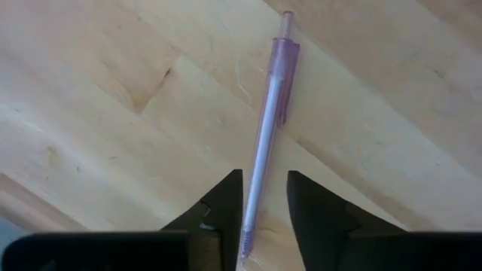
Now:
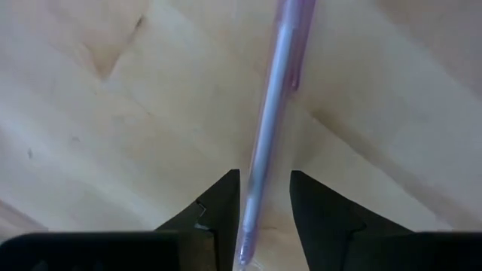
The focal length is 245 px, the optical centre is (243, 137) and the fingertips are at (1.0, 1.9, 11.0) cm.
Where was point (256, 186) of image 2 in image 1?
[255, 192]
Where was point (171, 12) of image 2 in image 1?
[191, 66]
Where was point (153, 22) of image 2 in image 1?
[178, 73]
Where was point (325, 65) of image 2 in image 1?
[307, 106]
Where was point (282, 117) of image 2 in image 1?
[274, 144]
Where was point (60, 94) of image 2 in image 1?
[104, 124]
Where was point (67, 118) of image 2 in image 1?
[108, 142]
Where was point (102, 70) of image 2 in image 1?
[137, 107]
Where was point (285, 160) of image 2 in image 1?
[277, 176]
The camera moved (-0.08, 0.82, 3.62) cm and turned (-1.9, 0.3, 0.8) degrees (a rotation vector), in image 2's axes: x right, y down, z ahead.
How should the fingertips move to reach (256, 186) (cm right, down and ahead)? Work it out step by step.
Match in image 1: (255, 192)
Lens distortion: small
With the camera's turn undone = (255, 192) rotated by (1.9, -0.3, -0.8) degrees = (254, 183)
Parallax in y = 183 - 186 = -3 px, too small to triangulate
Estimated depth: about 11.9 cm
Right of the camera = (x - centre x) * depth / focal length = (256 - 243) * 11.9 / 245 = 0.6 cm
Down from the camera = (y - centre y) * depth / focal length = (186 - 137) * 11.9 / 245 = 2.4 cm
From the fingertips = (right, down, depth) - fingertips = (0.6, 2.4, 11.9) - (1.0, 1.9, 11.0) = (-0.4, 0.5, 0.9) cm
Between the fingers? maybe
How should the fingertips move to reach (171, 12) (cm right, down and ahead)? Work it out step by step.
Match in image 1: (191, 66)
Lens distortion: small
With the camera's turn undone = (191, 66) rotated by (1.9, -0.3, -0.8) degrees = (188, 58)
Parallax in y = 58 - 12 = 46 px
Pixels from centre = 58 - 137 = -79 px
Depth = (focal length * move down - pixels from centre * move ahead) / parallax = (245 * 0.82 - (-79) * 3.62) / 46 = (200.9 - (-285.98)) / 46 = 486.88 / 46 = 10.6 cm
Right of the camera = (x - centre x) * depth / focal length = (171 - 243) * 10.6 / 245 = -3.1 cm
Down from the camera = (y - centre y) * depth / focal length = (12 - 137) * 10.6 / 245 = -5.4 cm
From the fingertips = (right, down, depth) - fingertips = (-3.1, -5.4, 10.6) - (1.0, 1.9, 11.0) = (-4.1, -7.3, -0.4) cm
Between the fingers? no
